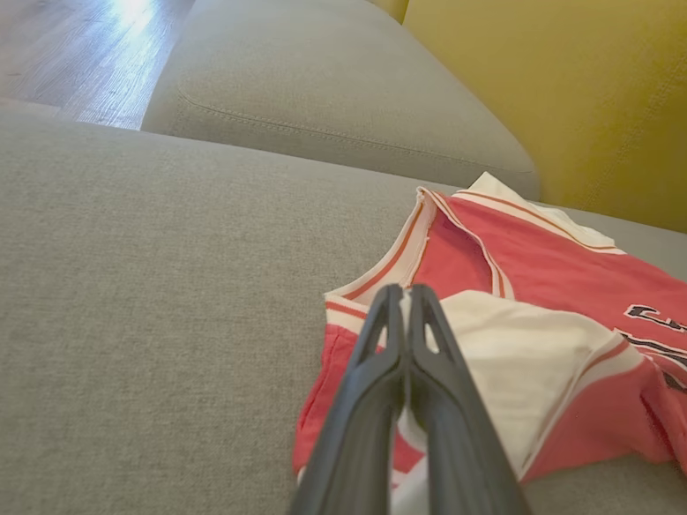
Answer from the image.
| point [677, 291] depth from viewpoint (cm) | 29.1 |
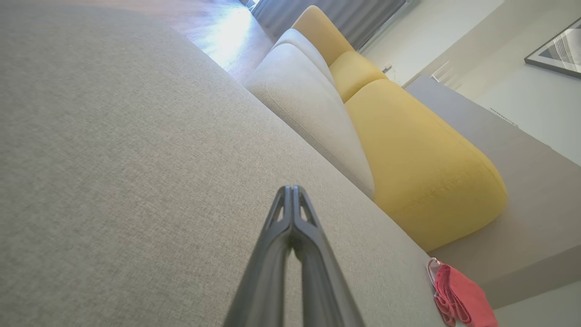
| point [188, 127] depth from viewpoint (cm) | 22.9 |
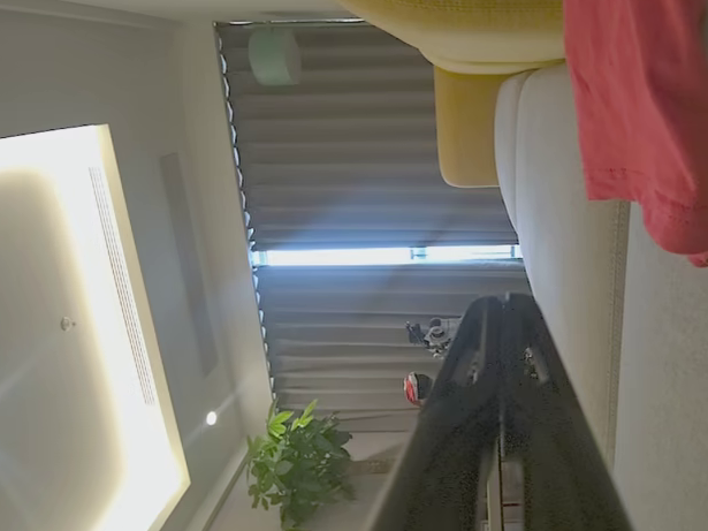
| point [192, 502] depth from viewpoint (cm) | 406.7 |
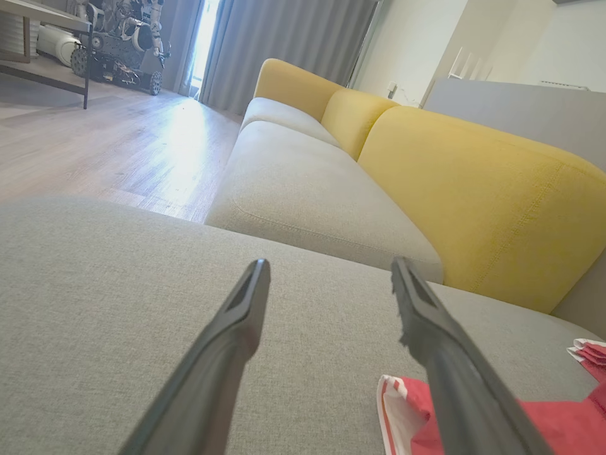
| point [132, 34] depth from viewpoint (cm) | 279.9 |
